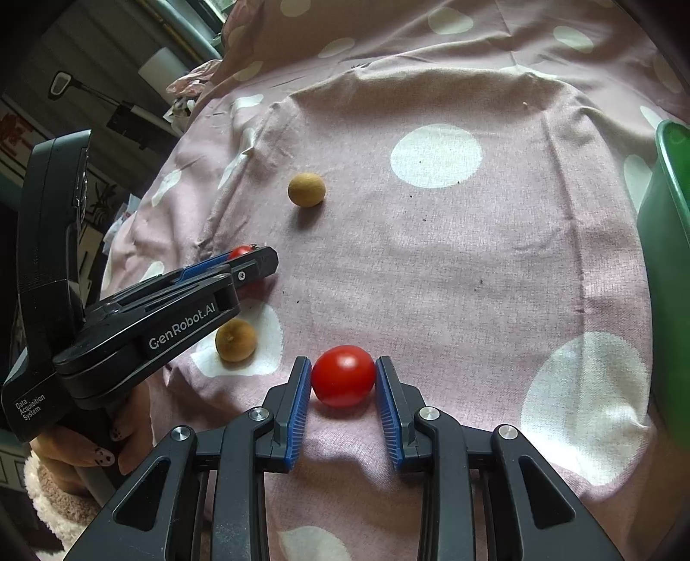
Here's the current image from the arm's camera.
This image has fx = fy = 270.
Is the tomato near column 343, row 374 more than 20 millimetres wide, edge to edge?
Yes
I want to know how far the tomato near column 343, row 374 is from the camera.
11.1 centimetres
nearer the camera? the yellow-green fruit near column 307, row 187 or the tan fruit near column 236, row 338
The tan fruit
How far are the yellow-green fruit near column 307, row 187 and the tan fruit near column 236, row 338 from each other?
11.0 centimetres
